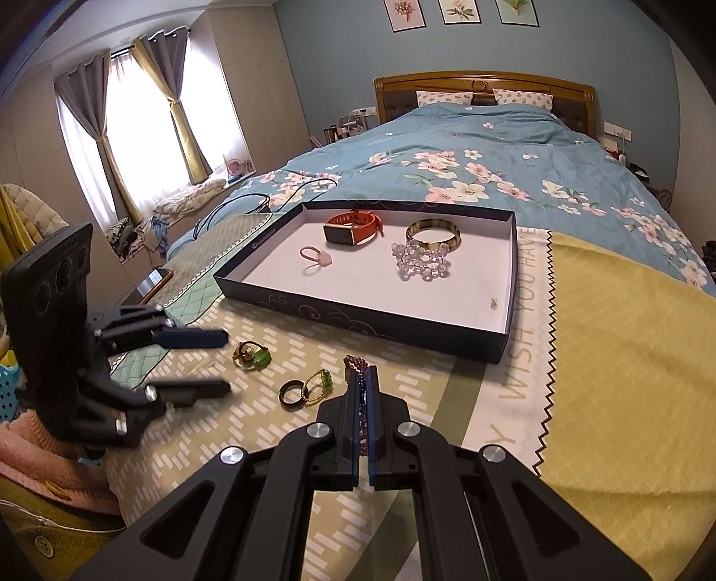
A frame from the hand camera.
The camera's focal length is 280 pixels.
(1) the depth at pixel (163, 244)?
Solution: 65.3 in
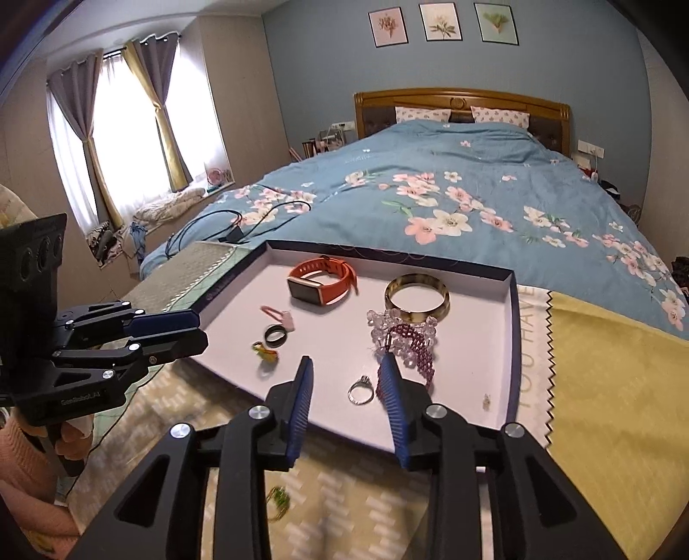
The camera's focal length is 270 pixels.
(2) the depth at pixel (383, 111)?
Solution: 69.4 in
